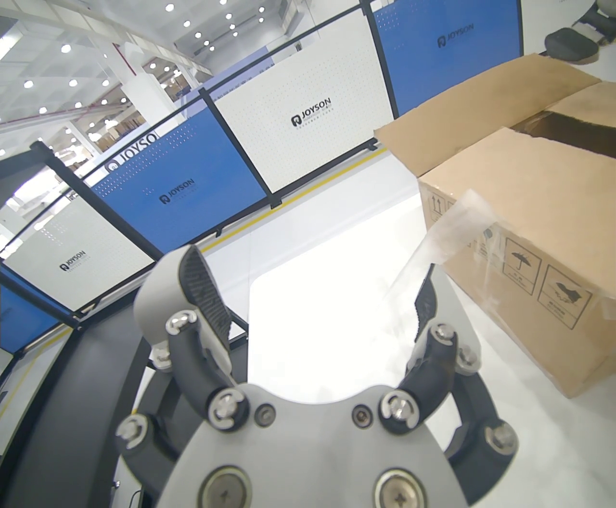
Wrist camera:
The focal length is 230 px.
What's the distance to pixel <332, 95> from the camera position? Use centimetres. roughly 197.5 cm
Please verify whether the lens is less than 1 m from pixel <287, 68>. no
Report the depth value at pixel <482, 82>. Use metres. roughly 0.326 m
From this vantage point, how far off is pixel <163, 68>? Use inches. roughly 205.2 in
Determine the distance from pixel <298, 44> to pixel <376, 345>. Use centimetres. roughly 230.7 cm
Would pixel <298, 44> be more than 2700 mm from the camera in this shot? no
